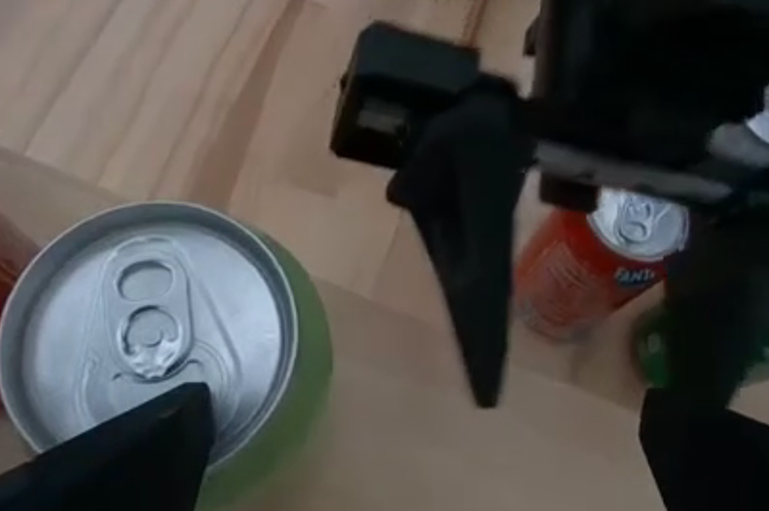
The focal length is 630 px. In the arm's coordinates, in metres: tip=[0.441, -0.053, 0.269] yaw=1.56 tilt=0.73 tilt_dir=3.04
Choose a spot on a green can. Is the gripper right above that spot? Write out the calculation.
Green can: pixel (152, 342)
Spot straight below the gripper: (376, 489)
Offset right in the image ≈ -0.050 m
Offset up in the image ≈ 0.012 m
Image right, in the arm's axes = (cos(yaw), sin(yaw)) = (cos(1.56), sin(1.56)) = (0.011, 1.000)
Image up, in the arm's axes = (-sin(yaw), cos(yaw)) = (-1.000, 0.011)
Move = offset right * image right + offset up * image up = -0.050 * (0.011, 1.000) + 0.012 * (-1.000, 0.011) = (-0.013, -0.050) m
New position = tip + move = (0.441, -0.053) + (-0.013, -0.050) = (0.428, -0.103) m
Length of the move = sqrt((-0.013)^2 + (-0.050)^2) = 0.052 m
Lined up (within 0.02 m)? 0.052 >= 0.02, so no
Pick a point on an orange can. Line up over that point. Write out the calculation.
Orange can: pixel (612, 246)
Spot straight below the gripper: (376, 489)
Offset right in the image ≈ 0.110 m
Offset up in the image ≈ 0.110 m
Image right, in the arm's axes = (cos(yaw), sin(yaw)) = (cos(1.56), sin(1.56)) = (0.011, 1.000)
Image up, in the arm's axes = (-sin(yaw), cos(yaw)) = (-1.000, 0.011)
Move = offset right * image right + offset up * image up = 0.110 * (0.011, 1.000) + 0.110 * (-1.000, 0.011) = (-0.109, 0.111) m
New position = tip + move = (0.441, -0.053) + (-0.109, 0.111) = (0.332, 0.058) m
Length of the move = sqrt((-0.109)^2 + 0.111^2) = 0.156 m
Lined up already (within 0.02 m)? 0.156 >= 0.02, so no
